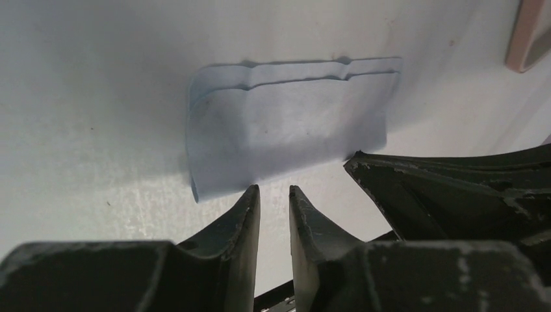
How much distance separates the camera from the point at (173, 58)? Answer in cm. 10.4 centimeters.
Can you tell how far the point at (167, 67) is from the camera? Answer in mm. 105 millimeters.
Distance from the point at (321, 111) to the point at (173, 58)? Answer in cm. 8.8 centimeters.
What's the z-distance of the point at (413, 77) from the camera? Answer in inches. 7.5 inches.
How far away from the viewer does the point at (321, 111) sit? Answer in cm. 16.3 centimeters.
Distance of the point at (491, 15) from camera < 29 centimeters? Yep.
